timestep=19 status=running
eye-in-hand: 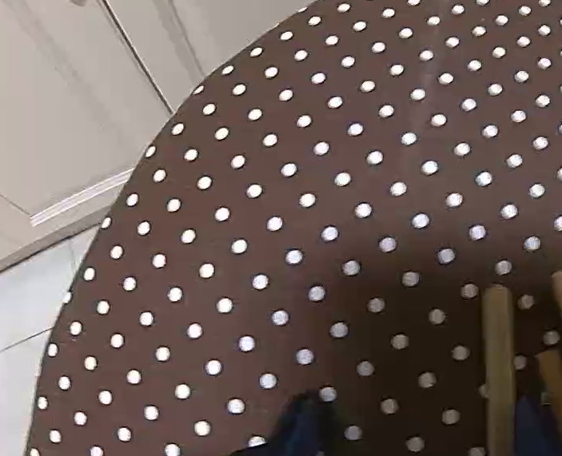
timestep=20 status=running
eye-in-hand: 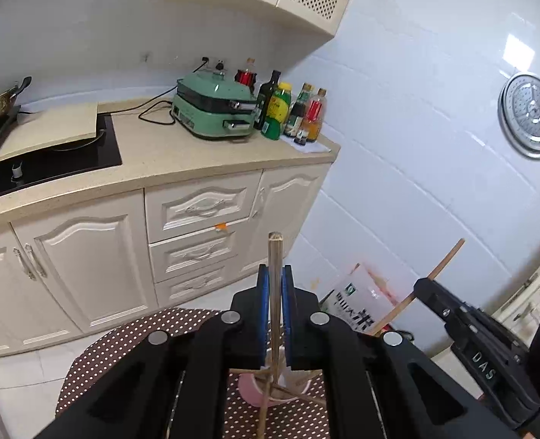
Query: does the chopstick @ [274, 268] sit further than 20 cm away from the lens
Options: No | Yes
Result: No
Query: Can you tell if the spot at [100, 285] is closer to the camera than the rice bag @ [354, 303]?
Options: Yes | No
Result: Yes
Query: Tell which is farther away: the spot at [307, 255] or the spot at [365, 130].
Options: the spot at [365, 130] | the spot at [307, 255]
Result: the spot at [307, 255]
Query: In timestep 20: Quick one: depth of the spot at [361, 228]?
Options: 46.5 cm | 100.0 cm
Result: 100.0 cm
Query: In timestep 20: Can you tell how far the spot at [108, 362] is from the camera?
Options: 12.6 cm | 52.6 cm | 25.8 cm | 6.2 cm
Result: 25.8 cm
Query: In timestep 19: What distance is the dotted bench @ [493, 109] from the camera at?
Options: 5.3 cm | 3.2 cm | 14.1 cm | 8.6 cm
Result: 14.1 cm
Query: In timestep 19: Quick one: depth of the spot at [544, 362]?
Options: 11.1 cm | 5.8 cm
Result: 11.1 cm
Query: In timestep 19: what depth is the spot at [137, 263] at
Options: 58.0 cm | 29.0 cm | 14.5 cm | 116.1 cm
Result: 14.5 cm
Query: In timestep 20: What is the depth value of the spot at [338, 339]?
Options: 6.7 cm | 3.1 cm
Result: 6.7 cm
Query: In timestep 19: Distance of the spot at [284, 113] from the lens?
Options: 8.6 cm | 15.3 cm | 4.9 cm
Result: 15.3 cm
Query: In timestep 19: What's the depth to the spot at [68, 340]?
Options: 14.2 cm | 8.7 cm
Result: 14.2 cm
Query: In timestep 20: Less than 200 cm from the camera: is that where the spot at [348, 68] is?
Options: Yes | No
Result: Yes
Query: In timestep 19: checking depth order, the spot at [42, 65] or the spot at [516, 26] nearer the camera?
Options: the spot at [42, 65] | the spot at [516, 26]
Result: the spot at [516, 26]
